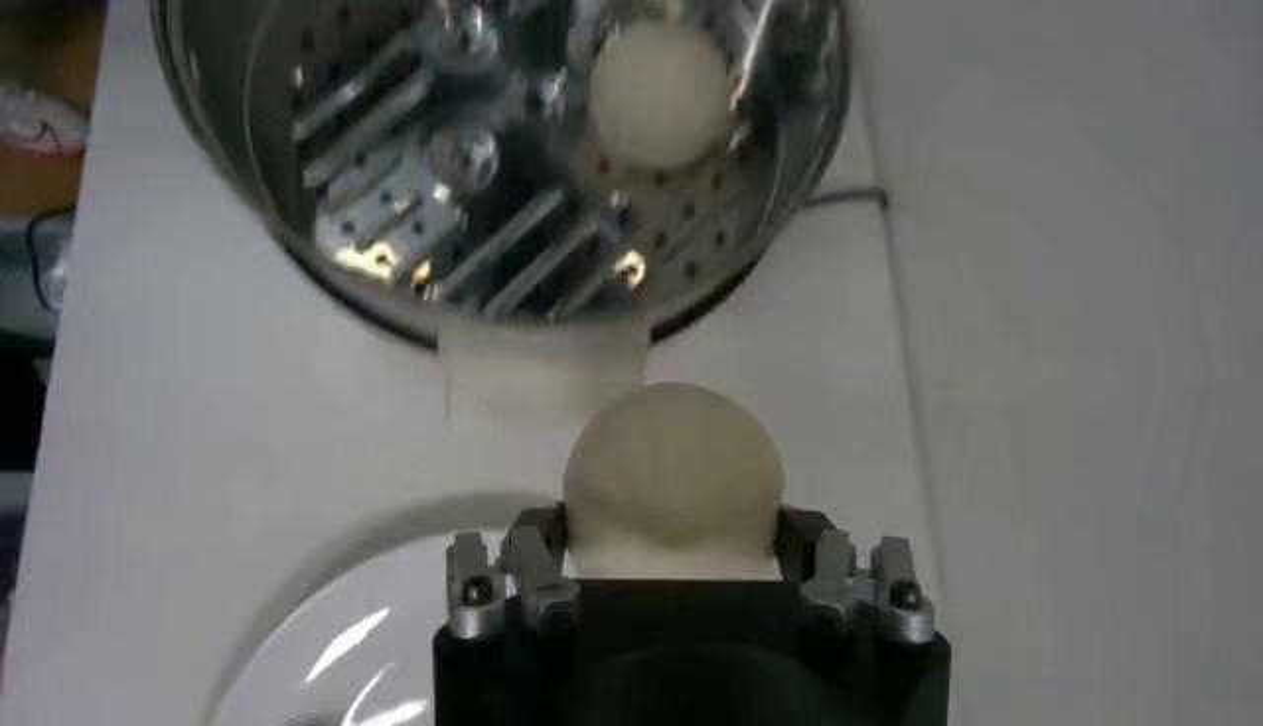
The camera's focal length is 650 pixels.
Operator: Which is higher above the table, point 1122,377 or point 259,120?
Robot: Point 1122,377
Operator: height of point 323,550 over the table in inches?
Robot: Approximately 0.0 in
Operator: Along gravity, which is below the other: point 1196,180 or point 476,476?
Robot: Point 476,476
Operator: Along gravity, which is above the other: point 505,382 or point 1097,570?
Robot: Point 505,382
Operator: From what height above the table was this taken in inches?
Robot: Approximately 17.9 in
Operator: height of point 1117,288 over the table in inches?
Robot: Approximately 7.2 in
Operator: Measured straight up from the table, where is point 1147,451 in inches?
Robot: Approximately 7.0 in
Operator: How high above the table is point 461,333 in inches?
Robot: Approximately 8.0 in
